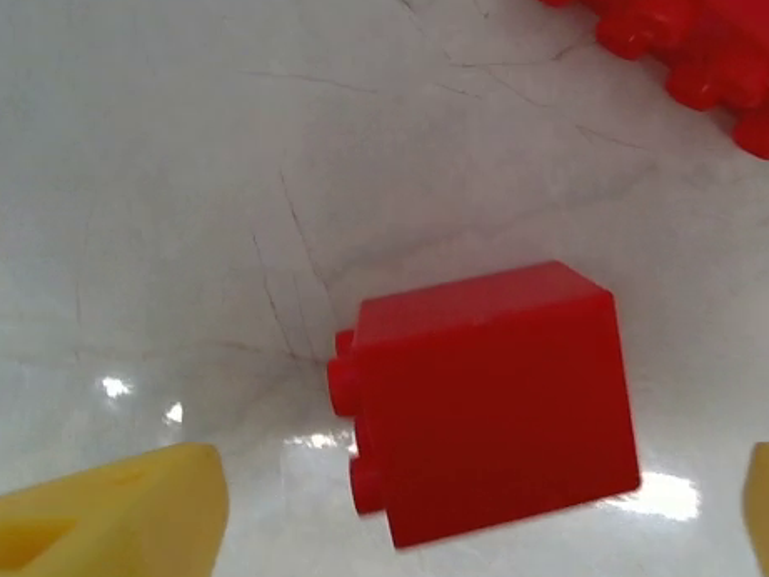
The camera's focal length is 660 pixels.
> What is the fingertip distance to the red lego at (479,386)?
I estimate 1.3 cm.
